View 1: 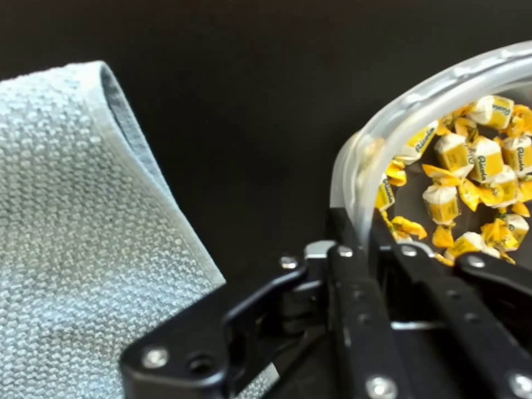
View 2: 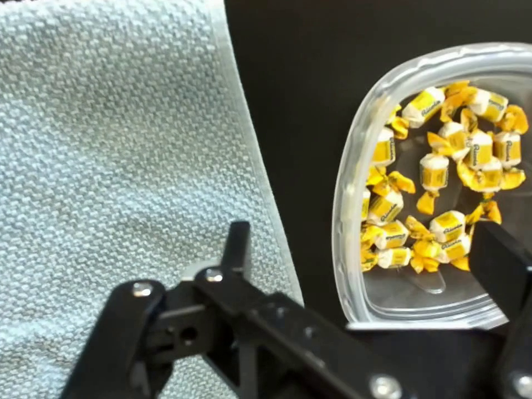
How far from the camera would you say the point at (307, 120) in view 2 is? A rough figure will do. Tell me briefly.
That's 24 cm.
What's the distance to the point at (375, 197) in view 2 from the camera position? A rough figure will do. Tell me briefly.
26 cm, roughly.
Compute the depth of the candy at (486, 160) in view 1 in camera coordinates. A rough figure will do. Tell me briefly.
Close to 20 cm.
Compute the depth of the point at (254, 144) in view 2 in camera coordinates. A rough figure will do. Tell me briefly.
It's 22 cm away.
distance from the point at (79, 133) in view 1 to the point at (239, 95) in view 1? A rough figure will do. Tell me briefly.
Just about 7 cm.
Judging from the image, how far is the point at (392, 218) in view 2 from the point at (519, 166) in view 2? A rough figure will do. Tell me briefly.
10 cm
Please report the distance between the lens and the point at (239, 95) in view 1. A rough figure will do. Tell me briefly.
I'd estimate 19 cm.
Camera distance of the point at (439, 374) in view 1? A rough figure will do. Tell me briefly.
It's roughly 8 cm from the lens.
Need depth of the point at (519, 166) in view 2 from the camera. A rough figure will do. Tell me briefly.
Looks like 27 cm.
